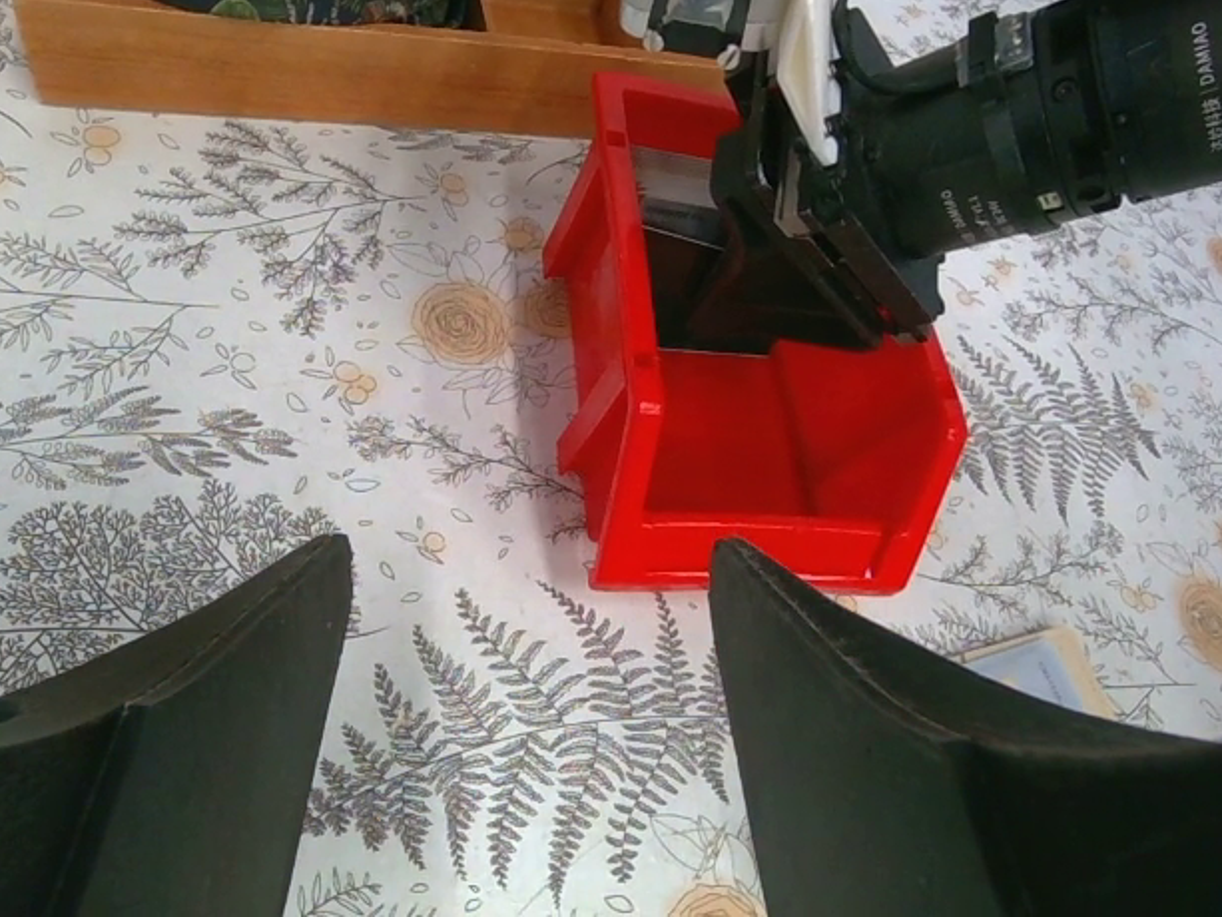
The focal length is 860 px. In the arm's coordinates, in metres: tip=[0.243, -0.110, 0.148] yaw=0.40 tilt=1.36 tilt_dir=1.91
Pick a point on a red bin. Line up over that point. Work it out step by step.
Red bin: at (784, 449)
Going straight down, the gripper lands at: (416, 710)
Gap right in the picture ~ 0.146 m
Gap up in the picture ~ 0.113 m
Picture right, in the arm's axes = (cos(yaw), sin(yaw)) = (cos(0.40), sin(0.40)) = (0.921, 0.389)
Picture up, in the arm's axes = (-sin(yaw), cos(yaw)) = (-0.389, 0.921)
Move = gap right * picture right + gap up * picture up = 0.146 * (0.921, 0.389) + 0.113 * (-0.389, 0.921) = (0.091, 0.161) m
Target = tip + move = (0.243, -0.110) + (0.091, 0.161) = (0.334, 0.051) m
Length of the move = sqrt(0.091**2 + 0.161**2) = 0.185 m
Lined up before the move (within 0.02 m)? 0.185 >= 0.02, so no
